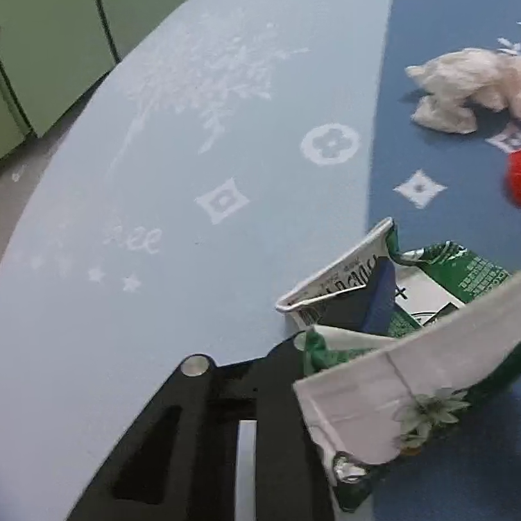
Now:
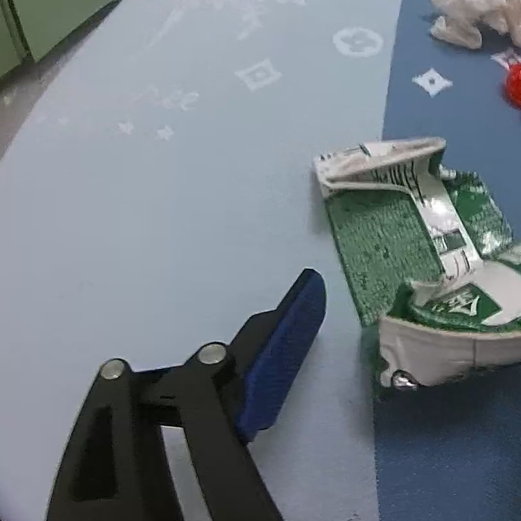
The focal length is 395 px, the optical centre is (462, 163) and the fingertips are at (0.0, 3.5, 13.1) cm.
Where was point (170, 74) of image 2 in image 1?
[135, 203]
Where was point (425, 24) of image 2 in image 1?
[407, 108]
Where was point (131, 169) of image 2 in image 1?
[104, 325]
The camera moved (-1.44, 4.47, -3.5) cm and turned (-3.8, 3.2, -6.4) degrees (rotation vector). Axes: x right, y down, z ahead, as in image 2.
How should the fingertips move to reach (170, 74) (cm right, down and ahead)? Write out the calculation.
Same point in image 1: (135, 203)
Lens distortion: too large to triangulate
Estimated depth: about 18.5 cm
Right of the camera: about -17.5 cm
Down from the camera: about -5.3 cm
Offset = (right, down, depth) - fingertips = (-17.5, -5.3, 18.5) - (0.0, 3.5, 13.1) = (-17.5, -8.8, 5.4) cm
Is that point where the fingertips would close? no
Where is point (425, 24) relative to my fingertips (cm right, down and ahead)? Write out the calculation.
Same point in image 1: (407, 108)
Lens distortion: too large to triangulate
Estimated depth: about 26.8 cm
Right of the camera: about -2.7 cm
Down from the camera: about -9.9 cm
Offset = (right, down, depth) - fingertips = (-2.7, -9.9, 26.8) - (0.0, 3.5, 13.1) = (-2.7, -13.4, 13.7) cm
Is that point where the fingertips would close? no
